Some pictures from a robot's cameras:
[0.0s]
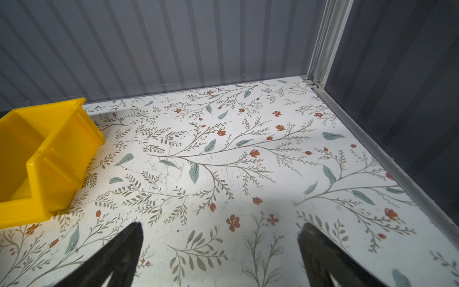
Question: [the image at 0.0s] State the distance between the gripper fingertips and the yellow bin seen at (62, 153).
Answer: approximately 10.0 inches

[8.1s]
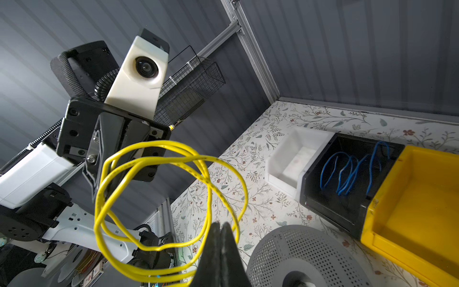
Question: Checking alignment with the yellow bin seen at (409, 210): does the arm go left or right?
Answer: right

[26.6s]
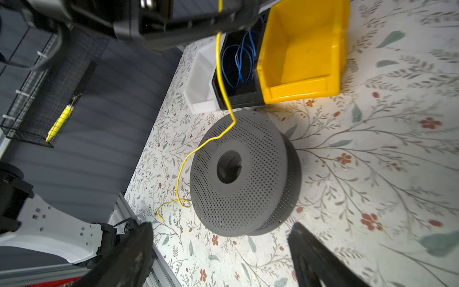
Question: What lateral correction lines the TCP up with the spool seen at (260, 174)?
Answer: 2.3 inches right

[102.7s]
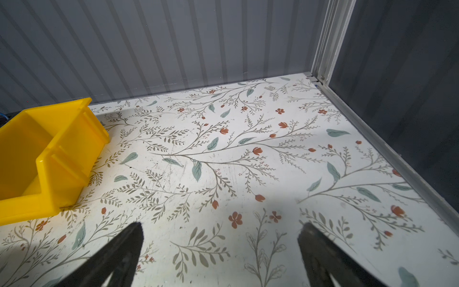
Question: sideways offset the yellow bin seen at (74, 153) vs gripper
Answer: 8.4 inches left

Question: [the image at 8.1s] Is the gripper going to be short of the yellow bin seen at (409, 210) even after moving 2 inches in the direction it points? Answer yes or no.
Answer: yes

